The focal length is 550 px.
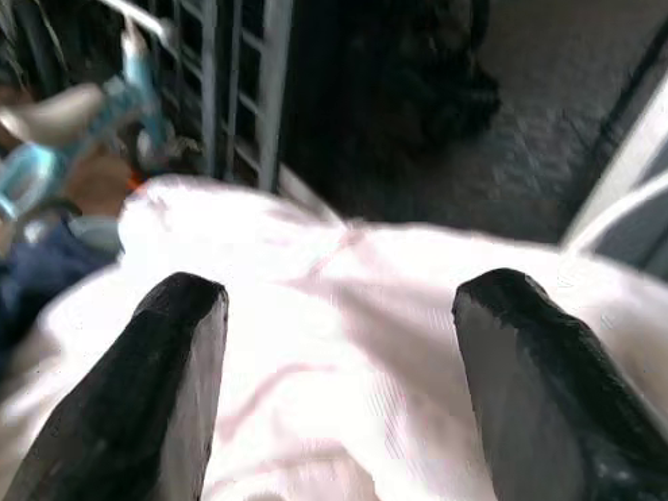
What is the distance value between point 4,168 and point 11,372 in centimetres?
112.3

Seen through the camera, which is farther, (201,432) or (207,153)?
(207,153)

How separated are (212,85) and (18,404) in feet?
3.35

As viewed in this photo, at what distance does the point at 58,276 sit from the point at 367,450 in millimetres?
220

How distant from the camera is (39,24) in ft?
3.74

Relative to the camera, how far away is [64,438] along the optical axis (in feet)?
0.19

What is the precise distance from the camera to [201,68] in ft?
3.86

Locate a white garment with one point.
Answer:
(325, 386)

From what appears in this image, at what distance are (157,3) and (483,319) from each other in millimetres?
1335

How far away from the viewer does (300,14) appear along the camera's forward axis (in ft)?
3.08

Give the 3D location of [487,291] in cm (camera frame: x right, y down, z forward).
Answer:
(2.5, 0.7, 9.3)

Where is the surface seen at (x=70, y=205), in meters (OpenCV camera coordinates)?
(-0.519, -0.088, 1.043)

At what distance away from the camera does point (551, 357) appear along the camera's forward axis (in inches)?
2.79

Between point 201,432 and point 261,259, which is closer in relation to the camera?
point 201,432

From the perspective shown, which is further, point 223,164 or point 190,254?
point 223,164

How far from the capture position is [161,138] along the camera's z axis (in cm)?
125.5

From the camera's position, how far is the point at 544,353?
72 mm

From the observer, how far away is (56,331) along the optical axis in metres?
0.23
